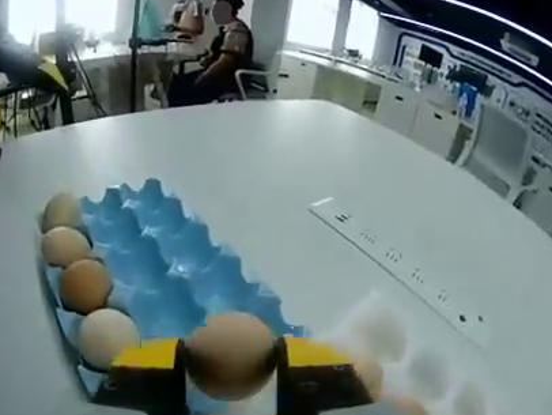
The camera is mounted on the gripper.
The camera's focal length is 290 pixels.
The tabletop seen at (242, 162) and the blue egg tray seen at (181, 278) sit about 11.0 inches from each other.
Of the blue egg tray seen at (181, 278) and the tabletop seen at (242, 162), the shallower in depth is the blue egg tray.
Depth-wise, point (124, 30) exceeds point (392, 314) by 113.7 inches.
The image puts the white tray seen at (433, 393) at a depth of 5.9 inches.
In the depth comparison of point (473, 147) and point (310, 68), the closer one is point (473, 147).
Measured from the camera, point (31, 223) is 9.2 inches away.
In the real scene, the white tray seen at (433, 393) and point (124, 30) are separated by 179.9 inches, point to point.
